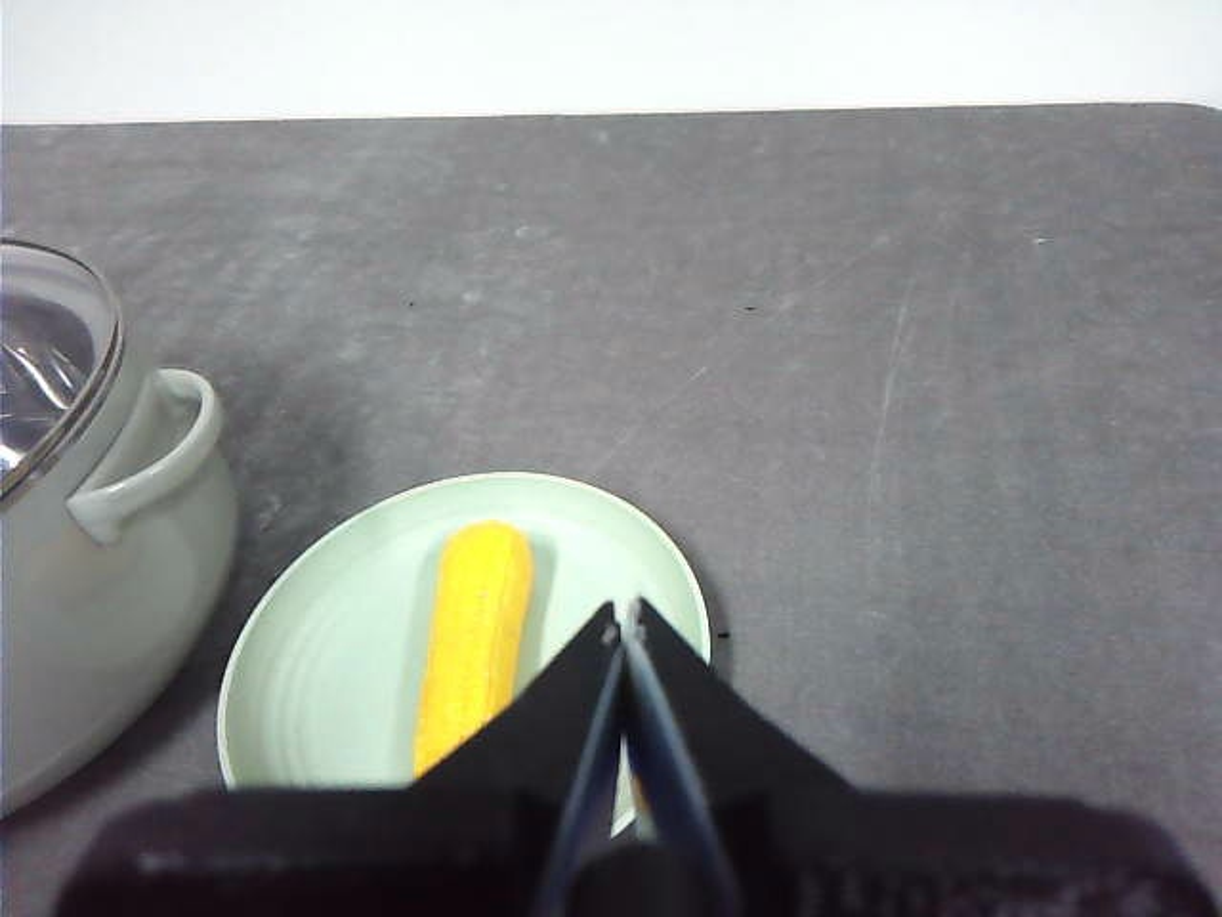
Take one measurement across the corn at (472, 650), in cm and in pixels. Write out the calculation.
Actual size ≈ 3.7 cm
Opposite edges: (428, 644), (519, 658)
Apparent size = √((519 - 428)² + (658 - 644)²) = 92 px
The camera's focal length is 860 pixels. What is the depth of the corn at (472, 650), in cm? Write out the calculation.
Distance from the camera = focal length × actual size / apparent size = 860 × 3.7 / 92 = 34.6 cm
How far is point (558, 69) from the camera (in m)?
0.740
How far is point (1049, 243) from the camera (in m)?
0.572
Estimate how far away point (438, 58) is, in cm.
74.4
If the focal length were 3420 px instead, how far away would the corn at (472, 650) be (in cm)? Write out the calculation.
Distance from the camera = focal length × actual size / apparent size = 3420 × 3.7 / 92 = 137.5 cm
